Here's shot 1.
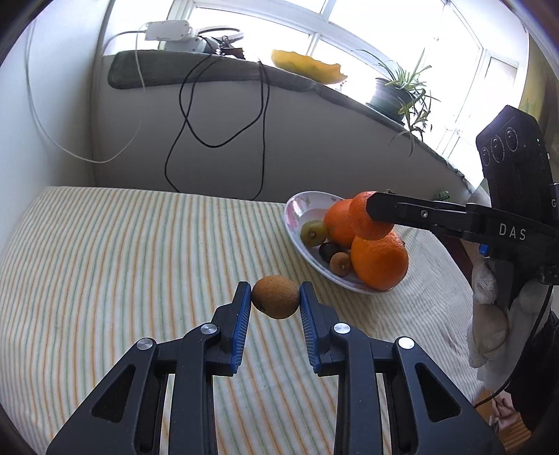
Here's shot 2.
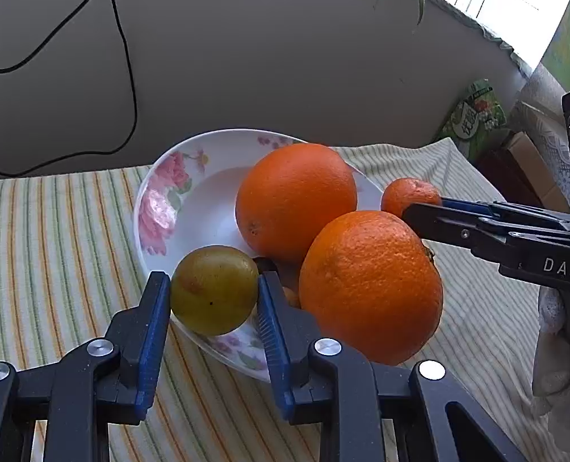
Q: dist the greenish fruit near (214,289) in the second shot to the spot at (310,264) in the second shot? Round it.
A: about 5cm
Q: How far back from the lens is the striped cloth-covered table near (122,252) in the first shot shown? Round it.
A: about 18cm
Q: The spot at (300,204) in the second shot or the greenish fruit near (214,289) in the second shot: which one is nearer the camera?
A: the greenish fruit near (214,289) in the second shot
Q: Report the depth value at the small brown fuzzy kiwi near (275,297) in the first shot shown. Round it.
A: about 11cm
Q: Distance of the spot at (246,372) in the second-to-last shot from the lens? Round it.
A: about 14cm
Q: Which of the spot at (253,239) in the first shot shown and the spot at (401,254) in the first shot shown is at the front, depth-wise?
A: the spot at (401,254) in the first shot shown
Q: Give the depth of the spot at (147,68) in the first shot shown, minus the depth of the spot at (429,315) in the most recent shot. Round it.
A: 13cm
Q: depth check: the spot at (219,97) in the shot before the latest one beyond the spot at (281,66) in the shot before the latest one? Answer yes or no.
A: no
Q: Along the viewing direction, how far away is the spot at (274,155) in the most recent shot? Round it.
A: about 19cm
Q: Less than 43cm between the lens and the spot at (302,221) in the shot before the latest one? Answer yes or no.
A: yes
